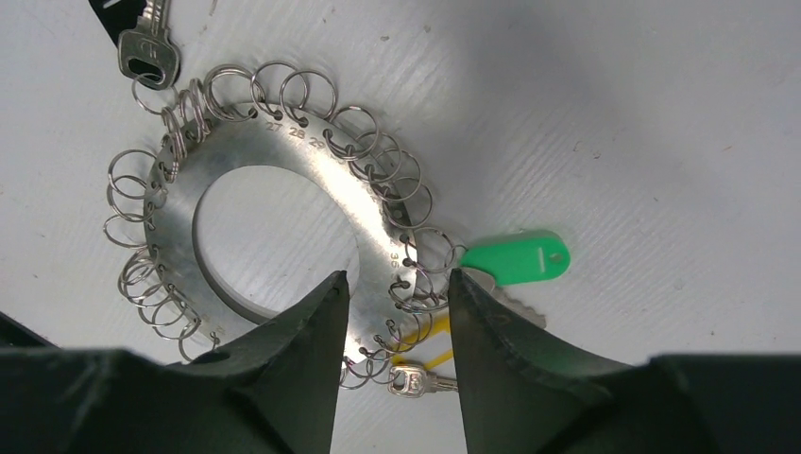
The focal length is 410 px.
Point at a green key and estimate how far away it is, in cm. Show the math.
Location: (521, 260)
Opposite edges: (476, 269), (568, 253)
Apparent size = sqrt((568 - 476)^2 + (269 - 253)^2) = 93 px
Real size ≈ 4.1 cm
Depth = focal length * real size / apparent size = 410 * 4.1 / 93 = 18.1 cm
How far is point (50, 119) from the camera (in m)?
0.192
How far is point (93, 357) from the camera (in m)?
0.033
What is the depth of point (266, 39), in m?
0.165
